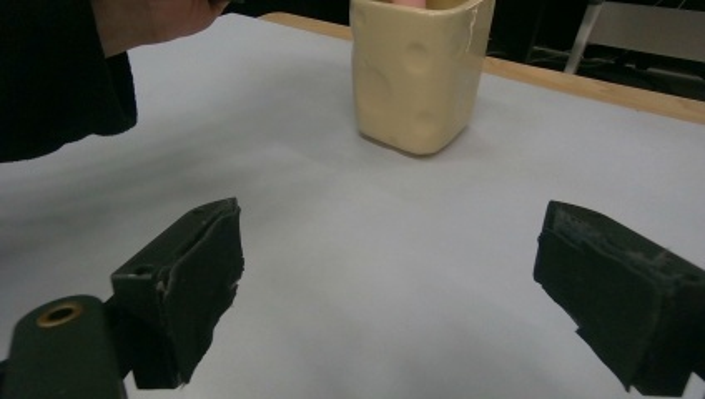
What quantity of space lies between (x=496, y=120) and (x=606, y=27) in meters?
1.452

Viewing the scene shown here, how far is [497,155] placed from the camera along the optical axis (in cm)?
29.1

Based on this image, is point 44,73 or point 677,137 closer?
point 44,73

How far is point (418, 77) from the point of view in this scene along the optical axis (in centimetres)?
24.2

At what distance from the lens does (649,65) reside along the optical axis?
1.687 meters

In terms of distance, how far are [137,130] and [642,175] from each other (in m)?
0.430

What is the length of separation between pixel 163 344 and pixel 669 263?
0.092 meters

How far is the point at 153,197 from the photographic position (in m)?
0.271

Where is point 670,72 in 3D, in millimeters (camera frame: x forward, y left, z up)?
(1668, -1487, 594)

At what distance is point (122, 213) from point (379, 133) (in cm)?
20.3

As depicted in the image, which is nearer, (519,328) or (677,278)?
(677,278)

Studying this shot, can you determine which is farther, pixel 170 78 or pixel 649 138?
pixel 170 78

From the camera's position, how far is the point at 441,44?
22.3 centimetres

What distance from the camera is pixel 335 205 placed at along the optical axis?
25.6 cm

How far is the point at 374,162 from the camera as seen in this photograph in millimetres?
290

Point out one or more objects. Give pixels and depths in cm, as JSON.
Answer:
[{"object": "cup", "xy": [419, 70], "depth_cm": 23.8}]

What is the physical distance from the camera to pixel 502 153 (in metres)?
0.292

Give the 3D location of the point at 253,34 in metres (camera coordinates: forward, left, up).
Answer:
(0.524, 0.142, 0.242)
